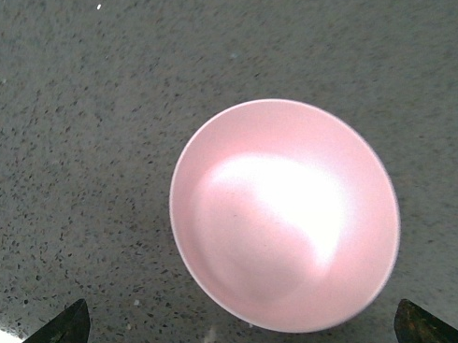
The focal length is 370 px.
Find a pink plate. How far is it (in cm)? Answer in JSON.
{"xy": [284, 214], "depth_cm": 22.5}
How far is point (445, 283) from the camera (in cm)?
23.2
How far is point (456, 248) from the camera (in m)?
0.24
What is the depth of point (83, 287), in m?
0.20
